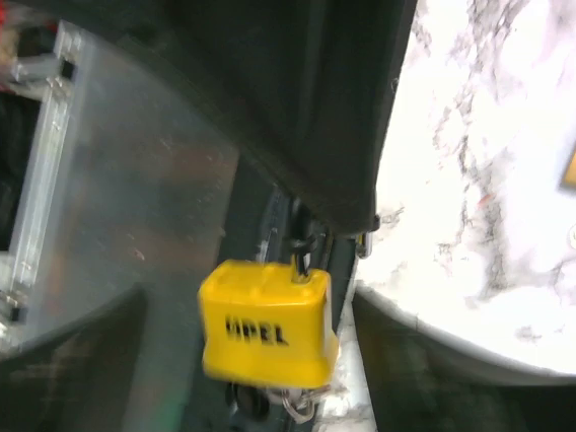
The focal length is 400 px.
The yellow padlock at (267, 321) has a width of 4.4 centimeters.
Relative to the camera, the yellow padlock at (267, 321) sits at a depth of 12.9 centimeters.
